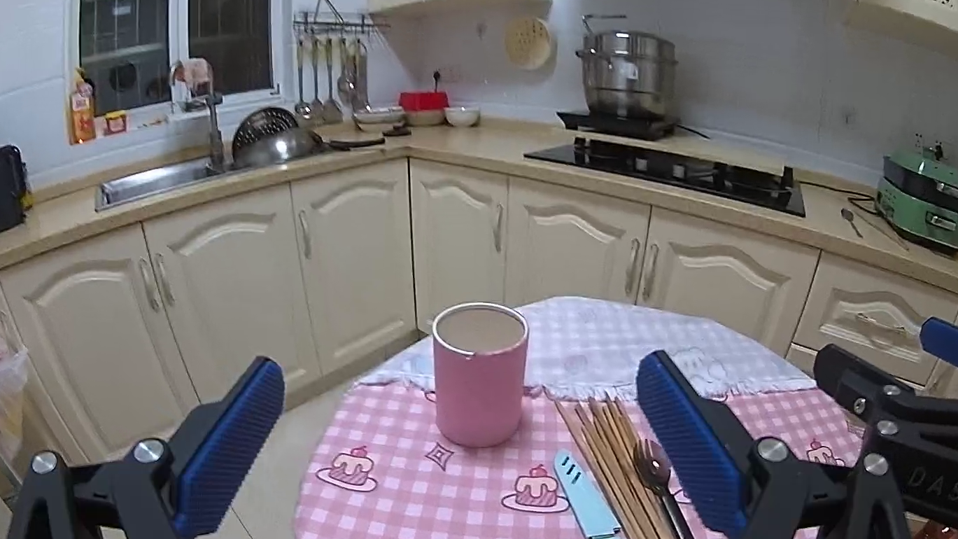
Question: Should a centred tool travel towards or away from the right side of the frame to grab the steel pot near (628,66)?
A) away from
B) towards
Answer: B

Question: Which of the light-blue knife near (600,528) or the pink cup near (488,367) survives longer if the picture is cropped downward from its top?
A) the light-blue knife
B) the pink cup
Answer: A

